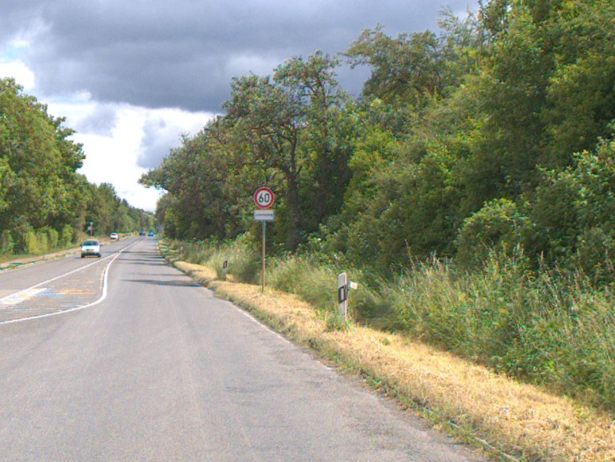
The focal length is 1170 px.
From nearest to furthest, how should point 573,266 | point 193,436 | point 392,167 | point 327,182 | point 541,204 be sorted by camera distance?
1. point 193,436
2. point 573,266
3. point 541,204
4. point 392,167
5. point 327,182

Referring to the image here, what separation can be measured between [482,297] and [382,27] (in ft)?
111

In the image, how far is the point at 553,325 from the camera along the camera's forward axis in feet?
46.7

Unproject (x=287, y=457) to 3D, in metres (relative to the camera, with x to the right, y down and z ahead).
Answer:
(-0.15, 1.59, 8.64)

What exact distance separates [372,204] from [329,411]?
24.3m

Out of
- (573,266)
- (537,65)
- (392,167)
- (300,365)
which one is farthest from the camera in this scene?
(392,167)

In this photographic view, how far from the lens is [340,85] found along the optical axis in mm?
44421

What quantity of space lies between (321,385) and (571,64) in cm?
1177

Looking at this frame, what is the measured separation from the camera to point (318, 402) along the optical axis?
11520 millimetres

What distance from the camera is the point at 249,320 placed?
76.9 feet

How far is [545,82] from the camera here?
22905mm

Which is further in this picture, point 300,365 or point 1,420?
point 300,365

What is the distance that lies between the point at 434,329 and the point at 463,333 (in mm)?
1529

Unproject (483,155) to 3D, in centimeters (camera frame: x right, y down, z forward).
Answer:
(367, -151, 2505)

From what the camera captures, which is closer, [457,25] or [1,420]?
[1,420]

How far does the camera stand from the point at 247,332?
20.5m

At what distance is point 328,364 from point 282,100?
29.2m

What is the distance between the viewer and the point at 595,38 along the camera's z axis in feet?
74.0

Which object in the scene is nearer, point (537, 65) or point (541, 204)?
point (541, 204)

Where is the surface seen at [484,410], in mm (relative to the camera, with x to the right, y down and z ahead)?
(1489, 1440, 10053)

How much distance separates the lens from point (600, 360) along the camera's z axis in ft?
41.5

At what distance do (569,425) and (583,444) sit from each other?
35.7 inches

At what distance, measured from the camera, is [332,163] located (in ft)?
150
